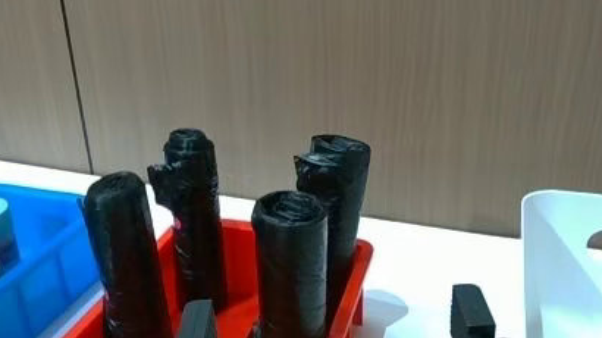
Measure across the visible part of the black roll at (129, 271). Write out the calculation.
True size ≈ 3.7 cm
Edges: (100, 276), (158, 267)
Size in pixels = √((158 - 100)² + (276 - 267)²) = 59 px
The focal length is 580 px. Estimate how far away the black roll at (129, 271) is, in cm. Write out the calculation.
Depth = focal length × true size / size in pixels = 580 × 3.7 / 59 = 36.4 cm
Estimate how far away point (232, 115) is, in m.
0.669
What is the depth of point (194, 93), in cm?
67.3
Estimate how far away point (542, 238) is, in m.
0.471
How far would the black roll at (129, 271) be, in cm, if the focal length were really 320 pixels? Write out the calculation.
Depth = focal length × true size / size in pixels = 320 × 3.7 / 59 = 20.1 cm
